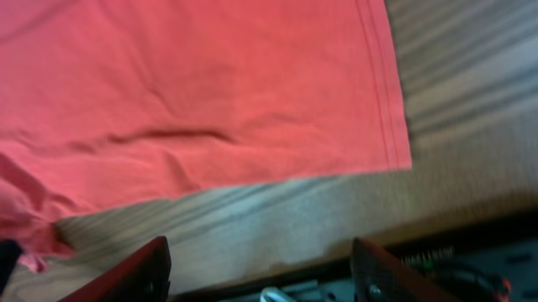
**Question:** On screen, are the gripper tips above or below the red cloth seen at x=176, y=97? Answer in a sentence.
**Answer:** The gripper tips appear below the red cloth seen at x=176, y=97 in the picture.

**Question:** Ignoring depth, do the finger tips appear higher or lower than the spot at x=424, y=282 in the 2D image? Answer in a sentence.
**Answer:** The finger tips are higher in the 2D image.

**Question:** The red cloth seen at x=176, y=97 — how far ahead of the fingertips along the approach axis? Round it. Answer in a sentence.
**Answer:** Only counting the approach direction, the red cloth seen at x=176, y=97 is forward of the fingertip plane by 14 cm.

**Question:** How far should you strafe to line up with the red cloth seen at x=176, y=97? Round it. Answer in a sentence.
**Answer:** Relative to the jaws, the side-to-side position of the red cloth seen at x=176, y=97 is 7 cm to the left.

